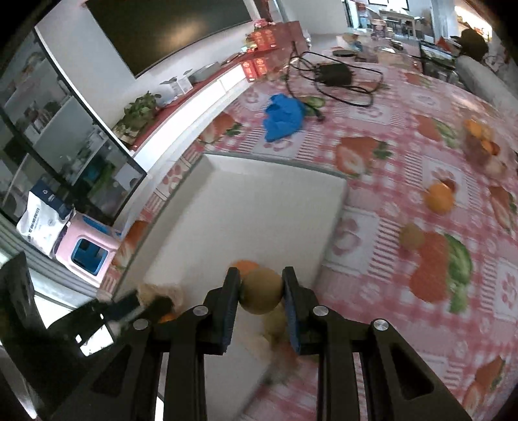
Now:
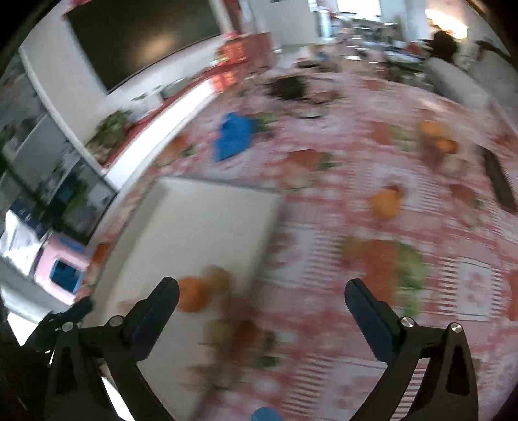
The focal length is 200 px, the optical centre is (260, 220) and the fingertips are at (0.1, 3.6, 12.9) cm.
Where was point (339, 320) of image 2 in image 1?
[398, 310]
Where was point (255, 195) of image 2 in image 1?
[322, 177]
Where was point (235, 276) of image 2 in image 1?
[297, 260]
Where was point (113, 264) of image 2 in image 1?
[150, 244]
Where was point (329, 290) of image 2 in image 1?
[388, 280]
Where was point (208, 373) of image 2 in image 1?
[261, 366]
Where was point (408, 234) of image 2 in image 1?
[457, 229]
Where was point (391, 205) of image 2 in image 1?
[448, 200]
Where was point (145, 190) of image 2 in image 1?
[190, 166]
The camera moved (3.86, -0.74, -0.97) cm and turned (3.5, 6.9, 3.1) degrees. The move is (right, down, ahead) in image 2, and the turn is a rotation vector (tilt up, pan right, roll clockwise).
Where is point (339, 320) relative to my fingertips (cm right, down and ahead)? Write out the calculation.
Same point in image 1: (398, 310)
Lens distortion: too large to triangulate
Depth by eye ≈ 15.5 cm
Right of the camera ≈ 7.1 cm
Down from the camera ≈ 9.0 cm
Offset = (right, down, depth) - fingertips = (7.1, 9.0, 15.5) - (0.1, 3.6, 12.9) = (7.0, 5.4, 2.6) cm
Between the fingers? no
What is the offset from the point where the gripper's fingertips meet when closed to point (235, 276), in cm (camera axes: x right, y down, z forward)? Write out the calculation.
Same point in image 1: (297, 260)
Lens distortion: small
Without the rotation = (297, 260) rotated by (-3.5, -6.9, -3.1) degrees = (275, 271)
Shift in x = 275 - 235 = 40 px
Pixels from centre = 275 - 260 = 15 px
Depth = (focal length × move right - pixels from centre × move ahead) / shift = (200 × 3.86 - 15 × (-0.97)) / 40 = (772 - (-14.55)) / 40 = 786.55 / 40 = 19.7 cm
Right of the camera ≈ -2.6 cm
Down from the camera ≈ 5.6 cm
Offset = (right, down, depth) - fingertips = (-2.6, 5.6, 19.7) - (0.1, 3.6, 12.9) = (-2.7, 2.0, 6.8) cm
Between the fingers? no
